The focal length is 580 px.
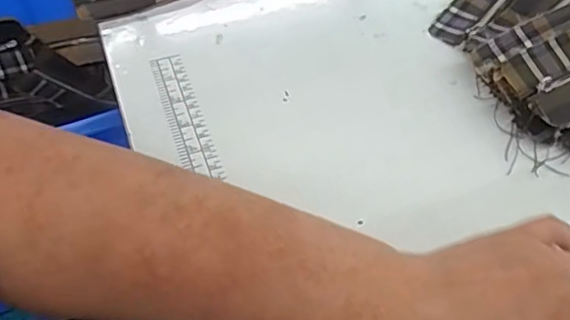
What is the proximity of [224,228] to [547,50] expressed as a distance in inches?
10.68

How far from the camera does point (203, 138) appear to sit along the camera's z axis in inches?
15.72

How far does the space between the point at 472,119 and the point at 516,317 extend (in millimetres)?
193

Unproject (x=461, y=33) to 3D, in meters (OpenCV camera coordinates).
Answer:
(0.146, -0.105, 0.464)

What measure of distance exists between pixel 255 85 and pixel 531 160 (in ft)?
0.690

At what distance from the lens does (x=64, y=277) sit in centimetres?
27.6

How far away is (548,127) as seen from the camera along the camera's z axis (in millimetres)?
373

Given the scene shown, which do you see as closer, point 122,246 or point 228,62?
point 122,246

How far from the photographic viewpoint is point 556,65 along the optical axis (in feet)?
1.291

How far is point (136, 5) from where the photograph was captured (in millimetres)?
498

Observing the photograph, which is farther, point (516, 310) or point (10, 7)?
point (10, 7)

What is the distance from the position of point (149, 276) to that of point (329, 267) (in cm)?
7.8

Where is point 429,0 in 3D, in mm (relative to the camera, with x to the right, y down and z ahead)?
(127, -141, 496)

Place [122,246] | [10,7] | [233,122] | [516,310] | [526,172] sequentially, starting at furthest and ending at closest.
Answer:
[10,7]
[233,122]
[526,172]
[122,246]
[516,310]

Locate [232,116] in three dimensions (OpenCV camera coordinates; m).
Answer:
(-0.038, -0.033, 0.446)

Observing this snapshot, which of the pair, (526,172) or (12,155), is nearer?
(12,155)

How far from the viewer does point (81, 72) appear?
0.804 m

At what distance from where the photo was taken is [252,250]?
0.861 ft

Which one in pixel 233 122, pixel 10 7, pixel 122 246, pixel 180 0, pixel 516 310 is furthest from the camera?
pixel 10 7

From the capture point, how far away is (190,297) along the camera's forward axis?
0.876 ft

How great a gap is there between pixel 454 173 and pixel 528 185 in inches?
1.92

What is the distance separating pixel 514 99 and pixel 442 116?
0.171ft

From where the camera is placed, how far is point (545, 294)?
24.4 centimetres
